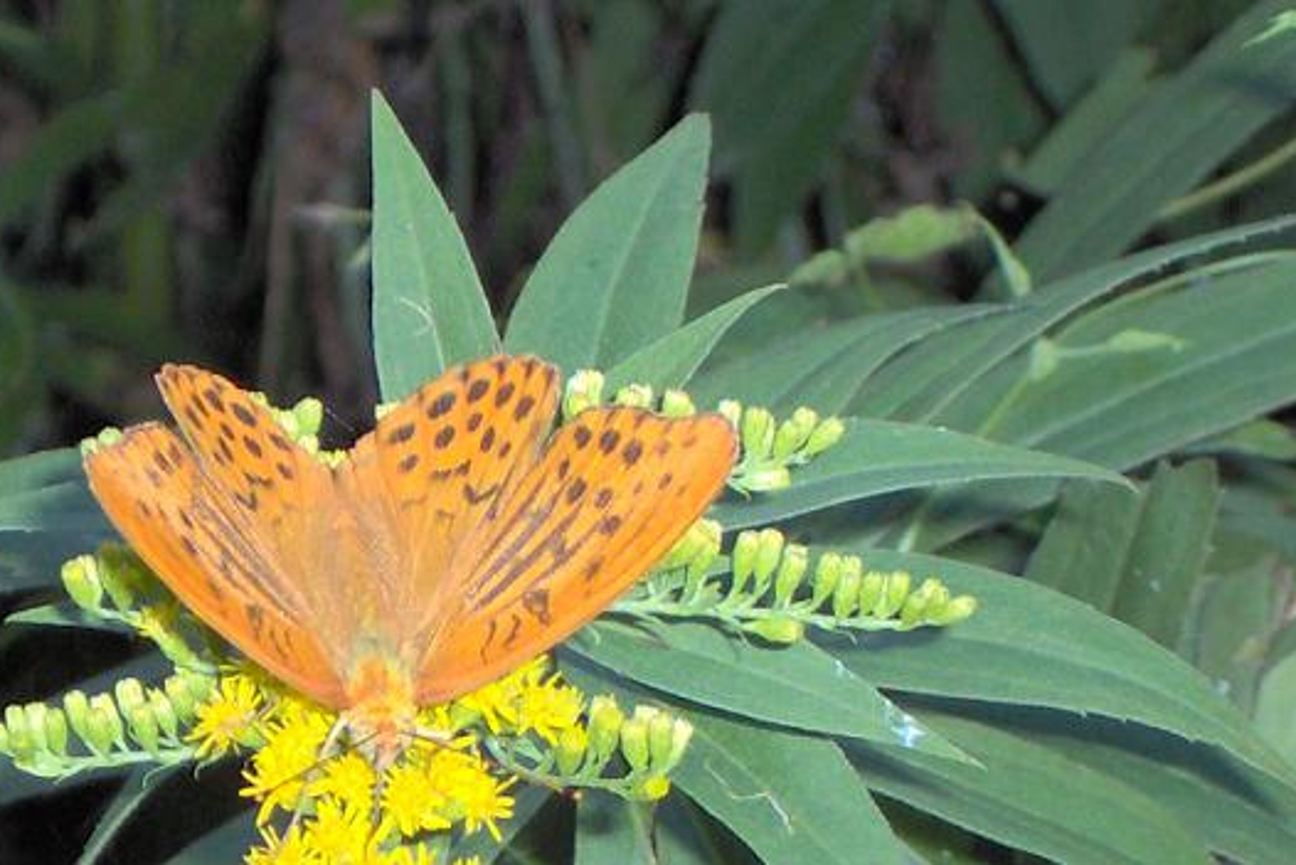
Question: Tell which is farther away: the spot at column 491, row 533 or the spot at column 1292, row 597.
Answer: The spot at column 1292, row 597

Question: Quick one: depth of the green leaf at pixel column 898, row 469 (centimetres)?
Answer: 28.5 centimeters

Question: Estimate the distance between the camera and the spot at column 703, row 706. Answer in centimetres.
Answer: 28.1 centimeters

